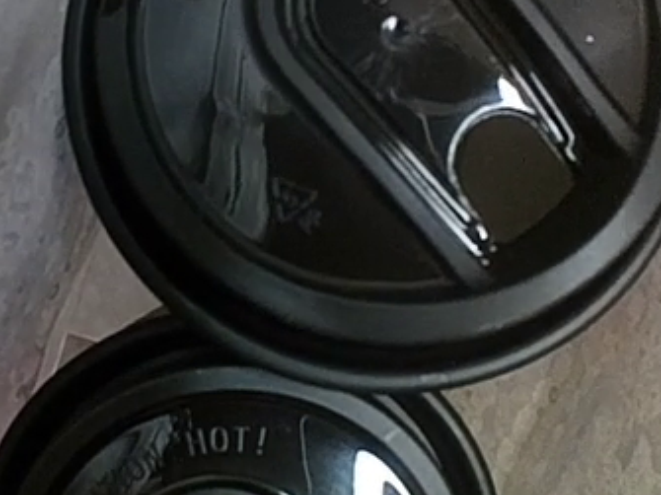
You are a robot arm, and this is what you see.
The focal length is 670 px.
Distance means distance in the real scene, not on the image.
Q: distance between the spot at x=379, y=44 and the spot at x=66, y=383? -> around 0.072 m
Q: distance between the spot at x=381, y=233 and the spot at x=273, y=105? -> around 0.026 m
Q: distance between the spot at x=590, y=111 and the spot at x=249, y=413? -> around 0.070 m
Compute the depth of the spot at x=366, y=490 in camera coordinates. -> around 0.097 m
From this vantage point, how far off is the spot at x=379, y=44? -> around 0.101 m
